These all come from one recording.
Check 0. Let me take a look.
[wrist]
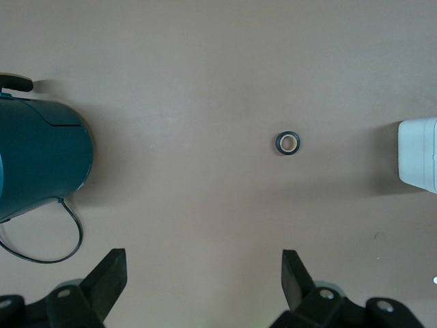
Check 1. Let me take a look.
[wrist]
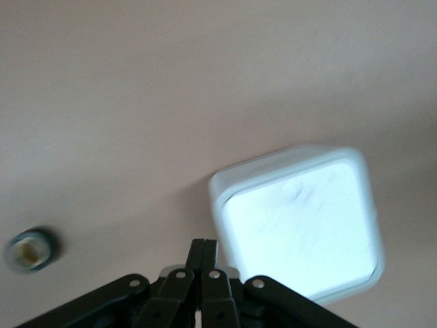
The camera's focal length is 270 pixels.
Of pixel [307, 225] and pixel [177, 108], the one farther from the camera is pixel [177, 108].
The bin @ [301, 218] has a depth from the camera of 25 centimetres.
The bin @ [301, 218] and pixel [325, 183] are 4 centimetres apart.
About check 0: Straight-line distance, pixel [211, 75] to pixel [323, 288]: 55 centimetres.
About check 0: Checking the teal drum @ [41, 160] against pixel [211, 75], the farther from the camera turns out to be pixel [211, 75].
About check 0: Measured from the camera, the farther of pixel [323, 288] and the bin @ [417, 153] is the bin @ [417, 153].
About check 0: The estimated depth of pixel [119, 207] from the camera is 64 centimetres.
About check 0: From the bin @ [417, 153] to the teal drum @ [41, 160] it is 70 centimetres.
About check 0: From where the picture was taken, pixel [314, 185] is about 62 centimetres away.
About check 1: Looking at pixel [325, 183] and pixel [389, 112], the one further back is pixel [389, 112].
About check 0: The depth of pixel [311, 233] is 63 centimetres.
